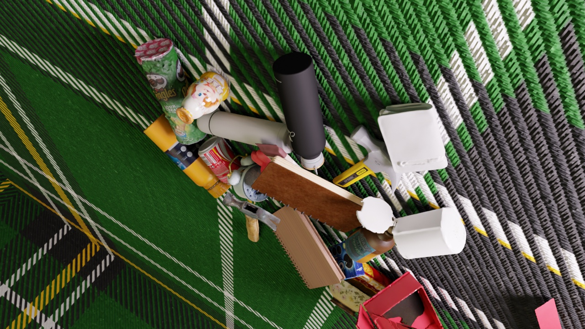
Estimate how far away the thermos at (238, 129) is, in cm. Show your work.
Opposite edges: (196, 120), (290, 141)
Physical span across the view: about 18.9 cm
Apparent span = sqrt((290 - 196)^2 + (141 - 120)^2) = 96 px
Focal length: about 420 px
Distance = focal length * physical span / apparent span = 420 * 18.9 / 96 = 82.7 cm
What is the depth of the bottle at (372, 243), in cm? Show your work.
Opposite edges: (349, 256), (391, 234)
Physical span across the view: about 9.5 cm
Apparent span = sqrt((391 - 349)^2 + (256 - 234)^2) = 47 px
Distance = focal length * physical span / apparent span = 420 * 9.5 / 47 = 84.9 cm
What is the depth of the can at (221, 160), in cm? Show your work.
Opposite edges: (199, 148), (229, 183)
Physical span across the view: about 10.5 cm
Apparent span = sqrt((229 - 199)^2 + (183 - 148)^2) = 46 px
Distance = focal length * physical span / apparent span = 420 * 10.5 / 46 = 95.9 cm
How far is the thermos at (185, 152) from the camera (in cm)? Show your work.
Opposite edges: (152, 122), (221, 196)
Physical span across the view: about 24.1 cm
Apparent span = sqrt((221 - 152)^2 + (196 - 122)^2) = 101 px
Distance = focal length * physical span / apparent span = 420 * 24.1 / 101 = 100.2 cm
